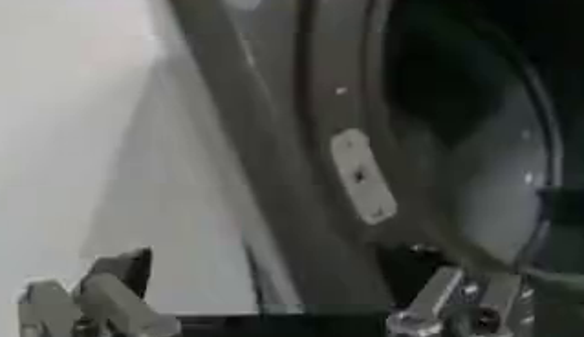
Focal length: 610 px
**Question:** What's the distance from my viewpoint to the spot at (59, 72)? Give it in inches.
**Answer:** About 48.4 inches from the camera.

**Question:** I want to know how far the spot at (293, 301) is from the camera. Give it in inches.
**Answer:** I'd estimate 22.6 inches.

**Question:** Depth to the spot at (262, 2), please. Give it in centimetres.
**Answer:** The camera is 53.8 centimetres from the spot at (262, 2).

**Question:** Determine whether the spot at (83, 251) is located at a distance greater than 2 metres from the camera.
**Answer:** no

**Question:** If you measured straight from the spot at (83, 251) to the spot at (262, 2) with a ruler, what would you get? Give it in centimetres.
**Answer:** About 82.6 centimetres.

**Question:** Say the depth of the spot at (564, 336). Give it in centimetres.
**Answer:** 58.8 centimetres.

